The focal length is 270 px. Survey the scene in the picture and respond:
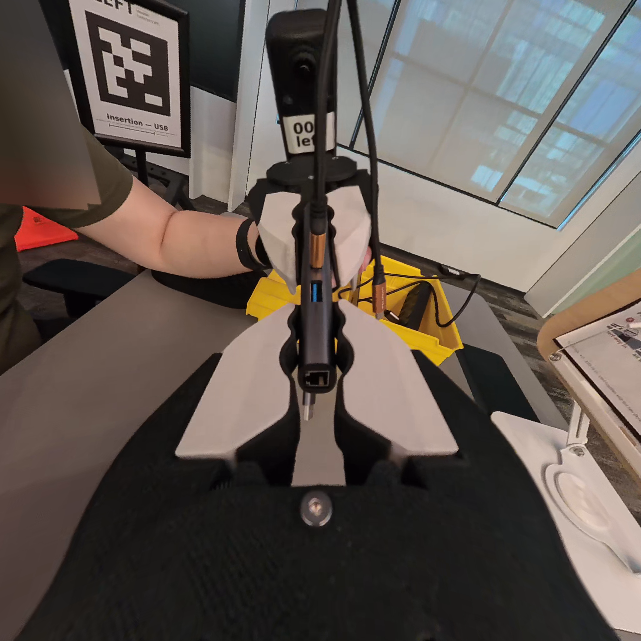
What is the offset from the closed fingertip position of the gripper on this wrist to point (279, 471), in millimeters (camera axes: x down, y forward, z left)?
(159, 126, 40)

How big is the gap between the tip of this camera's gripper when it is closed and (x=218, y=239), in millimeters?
268

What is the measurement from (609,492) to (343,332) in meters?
0.517

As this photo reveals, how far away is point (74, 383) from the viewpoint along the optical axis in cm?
27.9

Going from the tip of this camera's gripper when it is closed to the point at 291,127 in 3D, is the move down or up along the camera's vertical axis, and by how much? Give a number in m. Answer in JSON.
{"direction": "up", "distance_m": 0.145}

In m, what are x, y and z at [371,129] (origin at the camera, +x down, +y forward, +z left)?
(-0.141, 0.198, -0.037)

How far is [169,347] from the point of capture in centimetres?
34.5

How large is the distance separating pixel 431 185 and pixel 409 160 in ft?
1.036

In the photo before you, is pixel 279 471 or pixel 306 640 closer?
pixel 306 640

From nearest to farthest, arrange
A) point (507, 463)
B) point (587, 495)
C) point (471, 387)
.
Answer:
point (507, 463)
point (587, 495)
point (471, 387)

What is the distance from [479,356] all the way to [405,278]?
21.8 cm

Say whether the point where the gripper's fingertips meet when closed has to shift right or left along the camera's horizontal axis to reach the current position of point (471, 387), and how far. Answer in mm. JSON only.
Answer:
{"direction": "right", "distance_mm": 258}

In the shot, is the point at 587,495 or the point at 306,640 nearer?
the point at 306,640

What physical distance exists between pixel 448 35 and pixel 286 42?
9.500ft

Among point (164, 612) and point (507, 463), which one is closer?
point (164, 612)

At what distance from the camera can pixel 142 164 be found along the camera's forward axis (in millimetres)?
773

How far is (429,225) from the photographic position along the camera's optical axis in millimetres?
2783

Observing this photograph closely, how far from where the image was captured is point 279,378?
0.278 feet

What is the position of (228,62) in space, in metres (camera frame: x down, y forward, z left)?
(-1.023, 1.068, 0.365)

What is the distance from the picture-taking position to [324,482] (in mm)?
278

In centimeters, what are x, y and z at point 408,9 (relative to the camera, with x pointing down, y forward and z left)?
(-227.7, 196.9, -64.2)

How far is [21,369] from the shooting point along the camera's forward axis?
0.897 feet

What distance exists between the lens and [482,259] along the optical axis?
2.934m

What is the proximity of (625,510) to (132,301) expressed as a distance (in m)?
0.720

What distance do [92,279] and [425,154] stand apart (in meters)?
2.815

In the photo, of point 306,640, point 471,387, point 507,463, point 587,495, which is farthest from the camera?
point 471,387

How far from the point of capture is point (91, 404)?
268 millimetres
